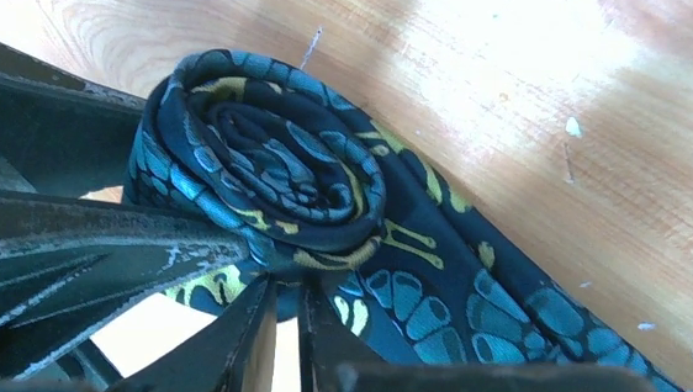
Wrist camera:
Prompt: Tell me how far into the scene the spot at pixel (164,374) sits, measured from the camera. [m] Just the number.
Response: 0.077

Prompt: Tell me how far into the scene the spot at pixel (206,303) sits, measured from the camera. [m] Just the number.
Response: 0.146

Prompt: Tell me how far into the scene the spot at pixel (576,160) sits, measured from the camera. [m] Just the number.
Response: 0.118

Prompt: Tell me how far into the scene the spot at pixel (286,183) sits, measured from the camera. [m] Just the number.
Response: 0.125

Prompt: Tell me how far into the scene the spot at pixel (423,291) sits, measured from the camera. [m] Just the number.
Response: 0.136

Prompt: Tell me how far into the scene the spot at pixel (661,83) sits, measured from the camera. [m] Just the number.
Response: 0.105

